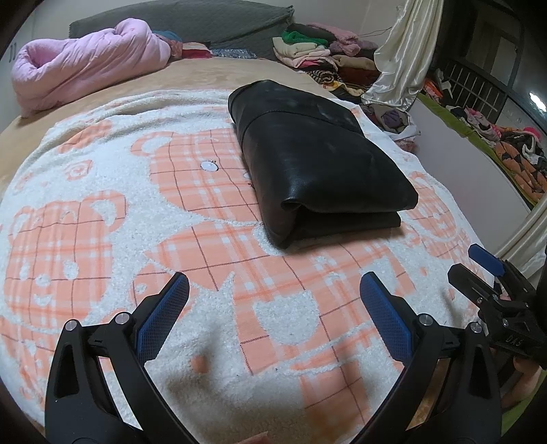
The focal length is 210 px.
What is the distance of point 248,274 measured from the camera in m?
0.187

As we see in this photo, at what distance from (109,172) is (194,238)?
0.185 metres

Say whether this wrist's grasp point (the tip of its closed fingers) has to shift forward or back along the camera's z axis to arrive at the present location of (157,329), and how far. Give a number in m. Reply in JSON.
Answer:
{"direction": "back", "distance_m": 0.061}

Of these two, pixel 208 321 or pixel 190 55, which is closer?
pixel 208 321

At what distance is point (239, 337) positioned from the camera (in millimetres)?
147

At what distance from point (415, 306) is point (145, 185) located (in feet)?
1.210

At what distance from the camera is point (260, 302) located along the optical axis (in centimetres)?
17.1

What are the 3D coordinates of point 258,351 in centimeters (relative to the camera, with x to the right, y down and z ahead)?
(-1.1, 10.4, 14.2)

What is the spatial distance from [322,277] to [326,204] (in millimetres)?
73

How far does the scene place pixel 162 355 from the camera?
11.9cm

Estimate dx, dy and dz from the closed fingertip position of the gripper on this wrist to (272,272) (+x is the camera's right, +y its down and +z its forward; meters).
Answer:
(0.000, 0.015, 0.064)

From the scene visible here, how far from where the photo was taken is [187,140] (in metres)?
0.322

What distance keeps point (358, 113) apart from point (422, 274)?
0.642 metres

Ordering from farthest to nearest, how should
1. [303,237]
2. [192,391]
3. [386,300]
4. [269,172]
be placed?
[303,237], [269,172], [192,391], [386,300]

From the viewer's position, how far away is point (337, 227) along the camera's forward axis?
0.750ft

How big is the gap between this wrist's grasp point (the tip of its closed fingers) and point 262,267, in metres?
0.067

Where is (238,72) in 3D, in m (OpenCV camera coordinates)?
(-0.166, -0.708, 0.834)

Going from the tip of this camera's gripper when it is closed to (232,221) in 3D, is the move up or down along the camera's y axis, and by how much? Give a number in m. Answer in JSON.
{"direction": "up", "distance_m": 0.033}

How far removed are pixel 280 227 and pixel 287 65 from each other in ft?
5.788

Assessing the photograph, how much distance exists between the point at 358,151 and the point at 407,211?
17.7 centimetres

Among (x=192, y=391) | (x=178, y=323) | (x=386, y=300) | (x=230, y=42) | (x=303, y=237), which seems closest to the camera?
(x=386, y=300)

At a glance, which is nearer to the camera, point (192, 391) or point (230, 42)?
point (192, 391)

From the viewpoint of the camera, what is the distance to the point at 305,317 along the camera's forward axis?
17.0cm

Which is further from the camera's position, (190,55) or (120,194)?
(190,55)

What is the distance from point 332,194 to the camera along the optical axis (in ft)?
0.603

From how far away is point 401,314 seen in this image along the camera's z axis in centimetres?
6.8

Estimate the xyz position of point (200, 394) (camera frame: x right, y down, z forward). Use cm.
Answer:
(-5.3, 12.7, 10.7)
